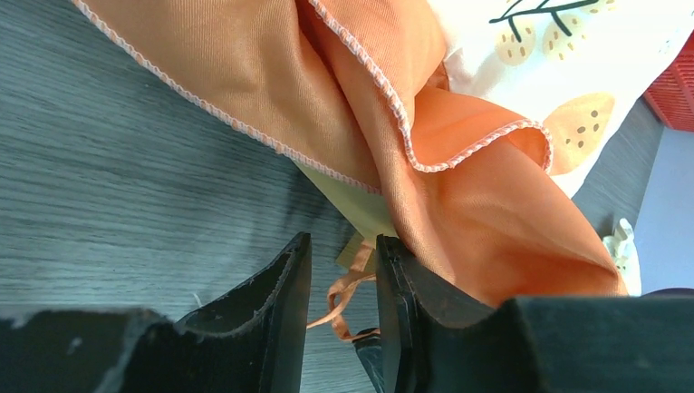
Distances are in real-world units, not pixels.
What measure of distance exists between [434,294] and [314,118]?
54 millimetres

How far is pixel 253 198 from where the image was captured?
8.07 inches

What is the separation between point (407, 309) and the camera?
0.267ft

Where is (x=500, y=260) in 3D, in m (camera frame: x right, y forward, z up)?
(0.047, 0.118, -0.019)

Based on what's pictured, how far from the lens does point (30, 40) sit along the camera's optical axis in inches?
5.42

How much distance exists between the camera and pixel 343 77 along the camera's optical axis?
97mm

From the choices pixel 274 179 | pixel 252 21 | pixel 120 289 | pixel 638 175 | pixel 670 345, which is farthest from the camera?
pixel 638 175

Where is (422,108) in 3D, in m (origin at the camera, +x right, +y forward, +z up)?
(0.024, 0.123, 0.028)

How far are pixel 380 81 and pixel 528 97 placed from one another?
0.204ft

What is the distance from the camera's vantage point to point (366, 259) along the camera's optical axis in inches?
8.98

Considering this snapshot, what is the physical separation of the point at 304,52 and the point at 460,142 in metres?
0.050

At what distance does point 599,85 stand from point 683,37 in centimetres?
7.5

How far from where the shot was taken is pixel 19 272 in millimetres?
149

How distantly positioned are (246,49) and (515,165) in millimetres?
77

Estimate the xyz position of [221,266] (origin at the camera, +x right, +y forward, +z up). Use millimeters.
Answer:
(-64, 202, -36)

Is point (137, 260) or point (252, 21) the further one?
point (137, 260)

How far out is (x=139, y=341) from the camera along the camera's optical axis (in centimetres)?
3.4

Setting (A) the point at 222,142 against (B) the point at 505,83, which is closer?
(B) the point at 505,83

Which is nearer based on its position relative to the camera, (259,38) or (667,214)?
(259,38)

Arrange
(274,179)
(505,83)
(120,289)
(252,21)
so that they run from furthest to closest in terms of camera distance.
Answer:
(274,179)
(120,289)
(505,83)
(252,21)

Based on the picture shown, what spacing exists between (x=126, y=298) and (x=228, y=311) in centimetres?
12.6

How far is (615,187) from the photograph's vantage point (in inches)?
23.60

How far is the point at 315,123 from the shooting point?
0.347 ft
